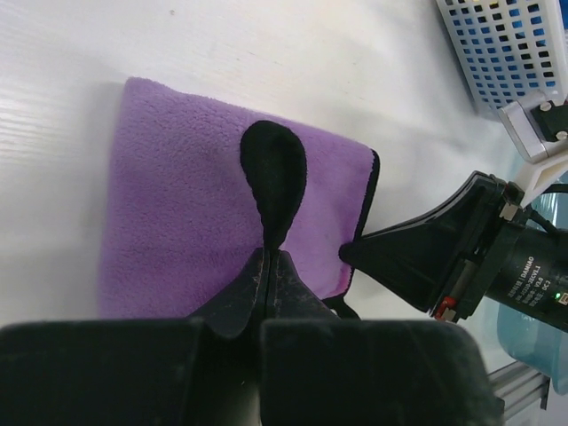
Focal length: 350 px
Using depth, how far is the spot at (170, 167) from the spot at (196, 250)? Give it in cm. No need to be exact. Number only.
5
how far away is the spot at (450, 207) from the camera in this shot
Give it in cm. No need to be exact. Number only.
23
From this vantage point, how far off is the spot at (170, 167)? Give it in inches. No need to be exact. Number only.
8
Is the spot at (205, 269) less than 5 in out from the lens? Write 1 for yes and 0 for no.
0
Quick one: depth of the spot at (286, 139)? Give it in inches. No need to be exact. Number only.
7
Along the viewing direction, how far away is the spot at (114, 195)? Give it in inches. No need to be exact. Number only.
7
